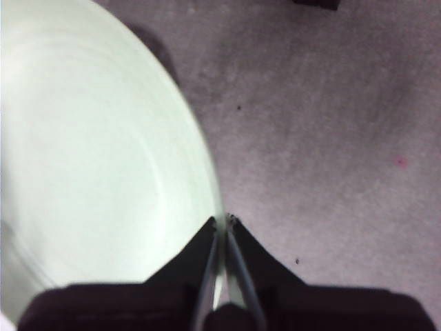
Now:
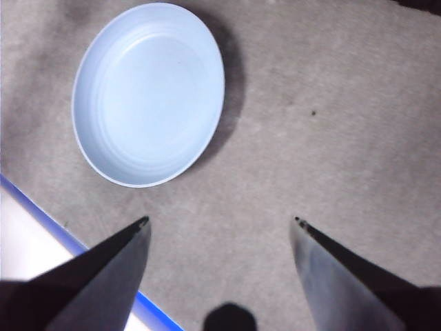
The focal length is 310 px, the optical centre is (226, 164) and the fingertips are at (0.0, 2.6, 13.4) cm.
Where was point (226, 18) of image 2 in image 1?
[155, 31]
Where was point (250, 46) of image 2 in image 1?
[179, 54]
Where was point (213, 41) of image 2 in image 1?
[147, 53]
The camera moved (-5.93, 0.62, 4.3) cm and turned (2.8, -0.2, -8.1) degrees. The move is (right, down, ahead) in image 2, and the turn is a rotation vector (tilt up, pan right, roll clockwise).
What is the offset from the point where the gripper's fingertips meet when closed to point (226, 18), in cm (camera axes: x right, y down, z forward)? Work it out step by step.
Match in image 1: (155, 31)
Lens distortion: small
Corrected for the turn = (155, 31) rotated by (-2.8, 0.2, 8.1) degrees = (176, 40)
Shift in x = 176 - 226 = -50 px
Pixels from centre = 176 - 226 = -50 px
Depth = (focal length · move right - pixels from centre · move ahead) / shift = (310 · (-5.93) - (-50) · 4.3) / (-50) = (-1838.3 - (-215)) / (-50) = -1623.3 / (-50) = 32.5 cm
Right of the camera ≈ 0.0 cm
Down from the camera ≈ -15.1 cm
From the fingertips = (right, down, depth) - fingertips = (0.0, -15.1, 32.5) - (0.0, 2.6, 13.4) = (0.0, -17.7, 19.1) cm
Between the fingers? no
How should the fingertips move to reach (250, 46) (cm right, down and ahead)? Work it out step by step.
Match in image 1: (179, 54)
Lens distortion: small
Corrected for the turn = (179, 54) rotated by (-2.8, 0.2, 8.1) degrees = (196, 65)
Shift in x = 196 - 250 = -54 px
Pixels from centre = 196 - 226 = -30 px
Depth = (focal length · move right - pixels from centre · move ahead) / shift = (310 · (-5.93) - (-30) · 4.3) / (-54) = (-1838.3 - (-129)) / (-54) = -1709.3 / (-54) = 31.7 cm
Right of the camera = (x - centre x) · depth / focal length = (250 - 226) · 31.7 / 310 = 2.5 cm
Down from the camera = (y - centre y) · depth / focal length = (46 - 164) · 31.7 / 310 = -12.1 cm
From the fingertips = (right, down, depth) - fingertips = (2.5, -12.1, 31.7) - (0.0, 2.6, 13.4) = (2.5, -14.7, 18.3) cm
Between the fingers? no
